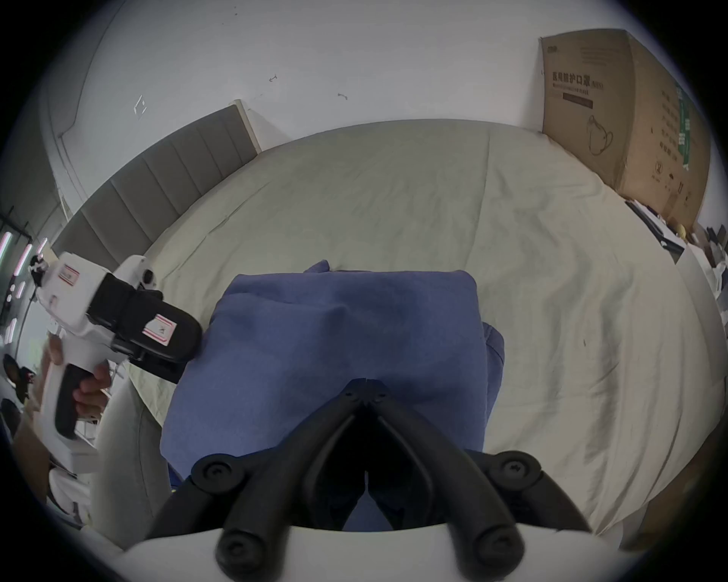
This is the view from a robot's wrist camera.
depth to the spot at (404, 426): 6 cm
which nearer the spot at (364, 312) or the spot at (360, 400): the spot at (360, 400)
farthest of the spot at (458, 434) and the spot at (413, 218): the spot at (413, 218)
front-most of the spot at (504, 445), the spot at (219, 222): the spot at (504, 445)
Euclidean distance the spot at (360, 400) to the spot at (504, 445): 11 cm
